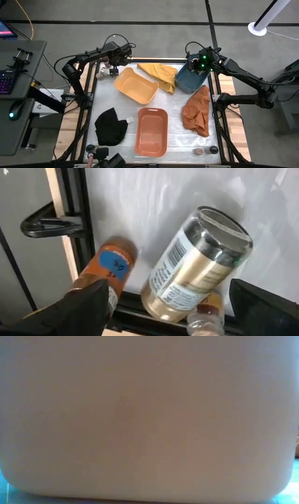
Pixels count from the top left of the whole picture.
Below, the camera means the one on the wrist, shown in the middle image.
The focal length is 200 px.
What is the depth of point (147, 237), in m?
0.223
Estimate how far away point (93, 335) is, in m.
0.084
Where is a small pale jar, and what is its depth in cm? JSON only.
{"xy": [205, 325], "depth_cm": 20.8}
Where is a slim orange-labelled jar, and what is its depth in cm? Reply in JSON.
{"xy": [112, 264], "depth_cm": 19.8}
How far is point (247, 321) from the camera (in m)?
0.090
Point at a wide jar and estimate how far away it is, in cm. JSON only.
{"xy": [197, 274], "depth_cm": 15.9}
